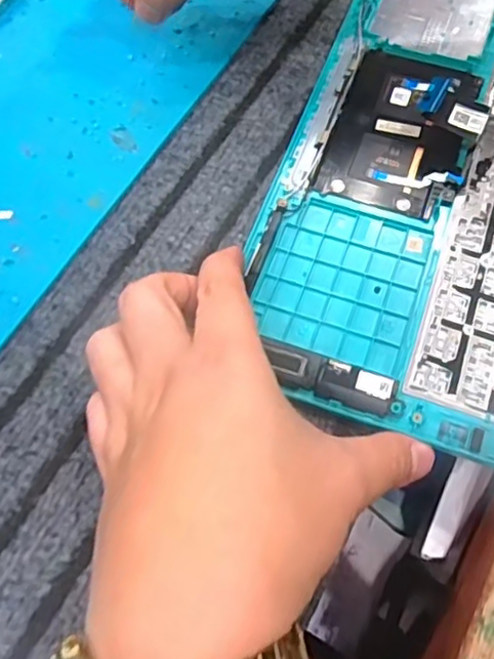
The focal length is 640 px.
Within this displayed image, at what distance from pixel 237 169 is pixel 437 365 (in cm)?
15.4

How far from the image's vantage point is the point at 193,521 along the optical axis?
0.698 ft

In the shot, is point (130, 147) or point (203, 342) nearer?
point (203, 342)

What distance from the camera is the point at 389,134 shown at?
0.346m

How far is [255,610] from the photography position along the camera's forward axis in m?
0.203

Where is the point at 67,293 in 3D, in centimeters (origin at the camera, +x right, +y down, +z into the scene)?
(-9.1, -2.1, 35.1)

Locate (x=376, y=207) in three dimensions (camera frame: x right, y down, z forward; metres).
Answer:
(0.069, -0.065, 0.333)

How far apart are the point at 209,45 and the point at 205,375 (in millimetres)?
238

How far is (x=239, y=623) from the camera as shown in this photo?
0.200 metres

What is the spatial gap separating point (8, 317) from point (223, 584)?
20.0cm

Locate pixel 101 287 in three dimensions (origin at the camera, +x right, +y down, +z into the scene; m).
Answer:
(-0.073, -0.024, 0.348)

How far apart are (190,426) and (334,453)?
5.4cm

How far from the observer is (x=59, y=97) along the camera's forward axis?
15.31 inches

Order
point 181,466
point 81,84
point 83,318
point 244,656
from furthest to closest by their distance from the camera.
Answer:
point 81,84 > point 83,318 > point 181,466 > point 244,656

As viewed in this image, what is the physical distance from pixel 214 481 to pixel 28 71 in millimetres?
302

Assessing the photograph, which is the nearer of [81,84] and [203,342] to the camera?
[203,342]

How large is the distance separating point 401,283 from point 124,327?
0.437ft

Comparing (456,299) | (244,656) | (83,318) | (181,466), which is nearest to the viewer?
(244,656)

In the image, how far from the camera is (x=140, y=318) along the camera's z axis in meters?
0.284

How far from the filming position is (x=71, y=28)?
408 millimetres

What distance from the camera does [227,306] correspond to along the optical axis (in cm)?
27.6

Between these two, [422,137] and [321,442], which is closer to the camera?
[321,442]

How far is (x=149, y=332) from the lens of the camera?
28.0 cm
